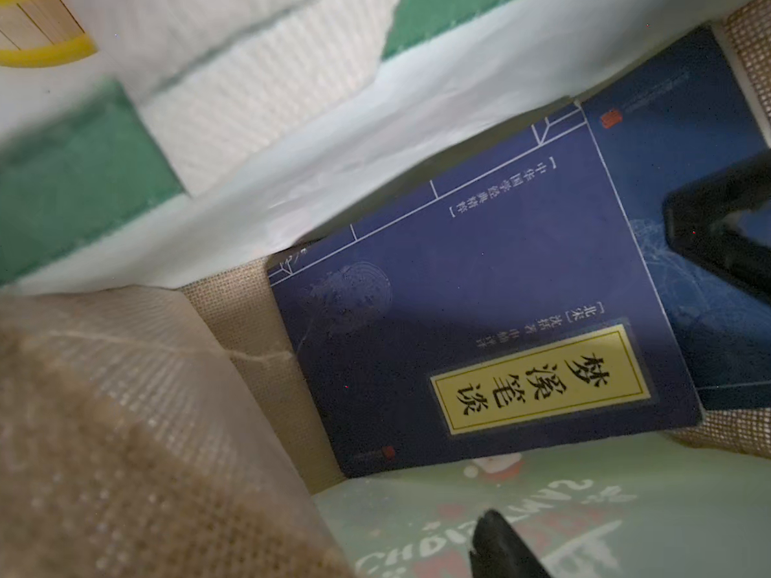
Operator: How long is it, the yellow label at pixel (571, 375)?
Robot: 0.089 metres
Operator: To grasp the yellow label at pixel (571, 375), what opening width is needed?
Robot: 0.032 metres
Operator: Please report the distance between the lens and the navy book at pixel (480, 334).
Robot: 0.207 metres
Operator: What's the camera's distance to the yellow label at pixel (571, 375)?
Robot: 0.194 metres
